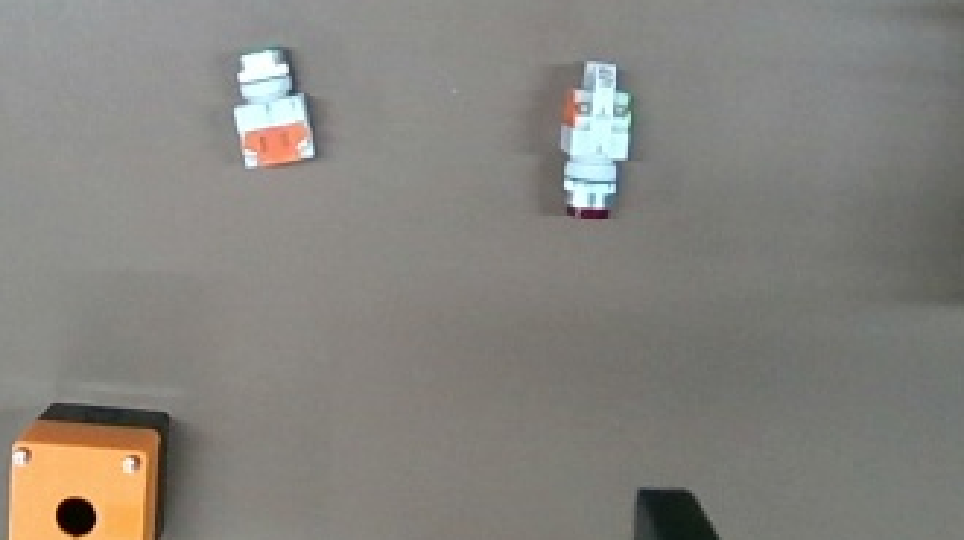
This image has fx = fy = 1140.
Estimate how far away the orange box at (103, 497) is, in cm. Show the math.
Actual size ~ 7.9 cm
Edges: (9, 491), (161, 502)
Size in pixels = sqrt((161 - 9)**2 + (502 - 491)**2) = 152 px
Distance from the camera = focal length * actual size / size in pixels = 1140 * 7.9 / 152 = 59.2 cm
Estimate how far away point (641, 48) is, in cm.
62.8
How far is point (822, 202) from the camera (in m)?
0.63
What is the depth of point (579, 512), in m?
0.65
